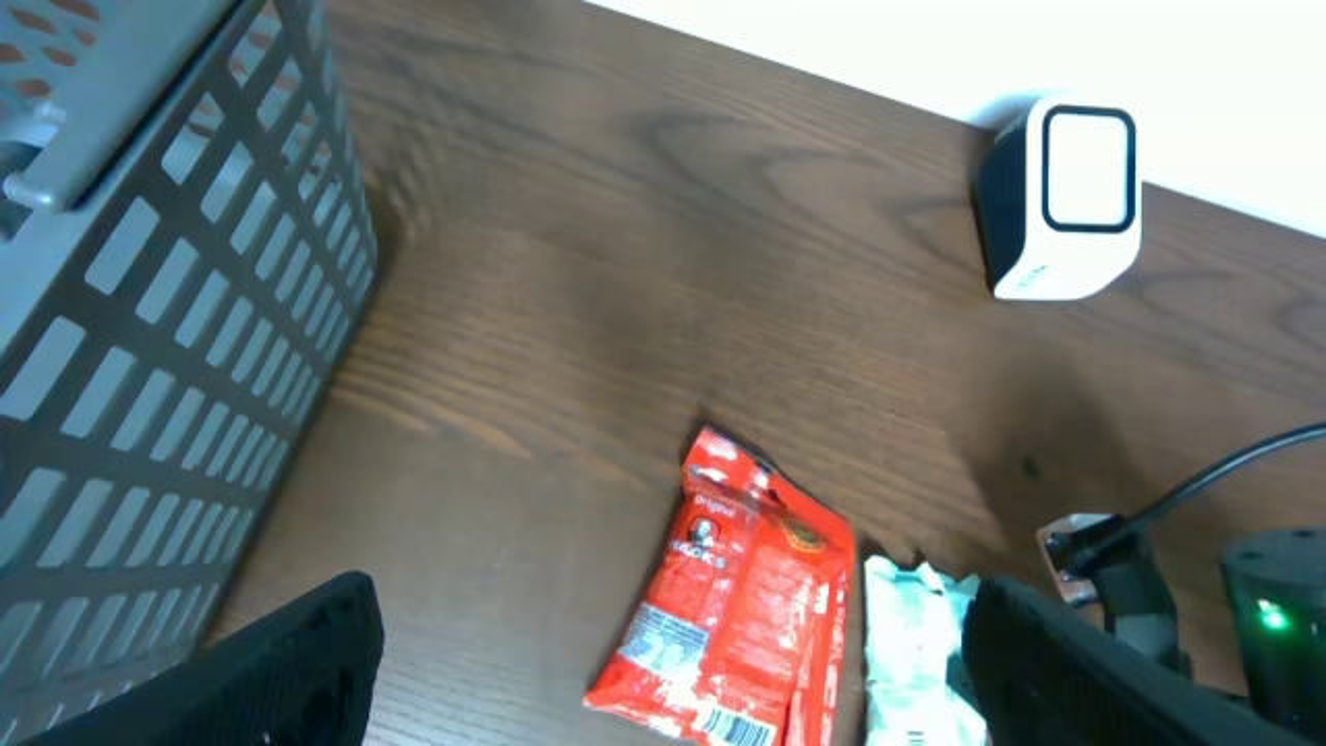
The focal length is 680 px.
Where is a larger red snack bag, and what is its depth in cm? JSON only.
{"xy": [726, 666], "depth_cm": 36.3}
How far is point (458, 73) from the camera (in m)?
0.486
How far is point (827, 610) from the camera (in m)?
0.392
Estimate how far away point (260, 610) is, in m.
0.365
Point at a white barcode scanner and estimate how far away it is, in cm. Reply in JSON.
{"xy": [1057, 177], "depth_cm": 44.5}
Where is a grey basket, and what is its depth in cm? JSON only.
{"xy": [191, 249], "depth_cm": 20.1}
